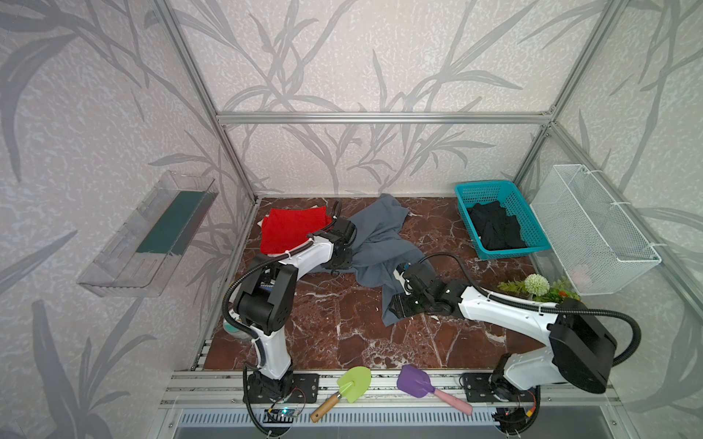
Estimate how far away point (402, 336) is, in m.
0.849
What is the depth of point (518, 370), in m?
0.599
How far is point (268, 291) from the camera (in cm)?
52.4
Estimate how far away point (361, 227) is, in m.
1.104
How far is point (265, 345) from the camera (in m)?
0.556
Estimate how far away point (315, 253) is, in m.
0.624
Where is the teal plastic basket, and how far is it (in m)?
(500, 222), 1.108 m
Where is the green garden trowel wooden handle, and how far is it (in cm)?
(353, 383), 74.9 cm
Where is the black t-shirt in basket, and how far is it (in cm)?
(495, 230), 105.1 cm
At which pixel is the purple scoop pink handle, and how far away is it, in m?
(413, 381), 0.750 m
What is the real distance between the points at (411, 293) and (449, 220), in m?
0.502
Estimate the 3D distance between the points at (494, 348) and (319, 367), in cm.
53.1
